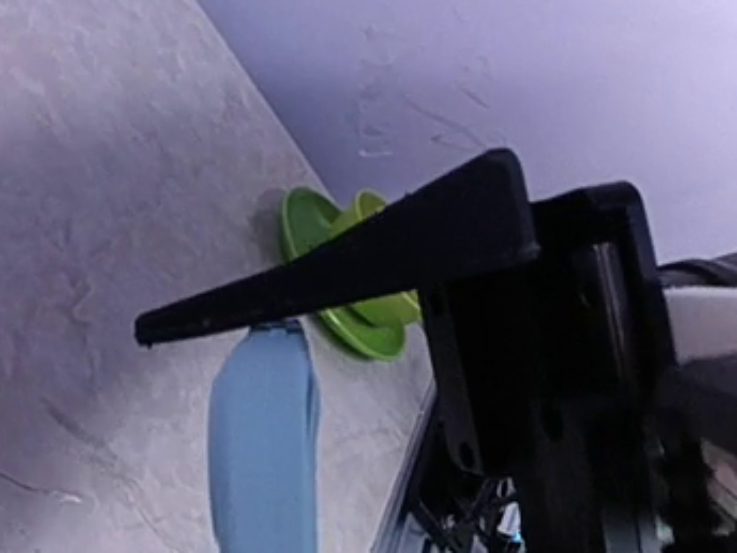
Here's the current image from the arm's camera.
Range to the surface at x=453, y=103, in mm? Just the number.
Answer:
719
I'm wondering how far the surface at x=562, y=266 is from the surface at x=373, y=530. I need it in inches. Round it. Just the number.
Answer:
13
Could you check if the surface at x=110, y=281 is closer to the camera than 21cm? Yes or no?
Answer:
No.
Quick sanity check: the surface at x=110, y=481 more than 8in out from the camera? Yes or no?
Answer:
Yes.
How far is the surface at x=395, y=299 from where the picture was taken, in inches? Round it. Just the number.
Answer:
21
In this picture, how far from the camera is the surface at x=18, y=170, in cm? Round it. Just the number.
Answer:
34
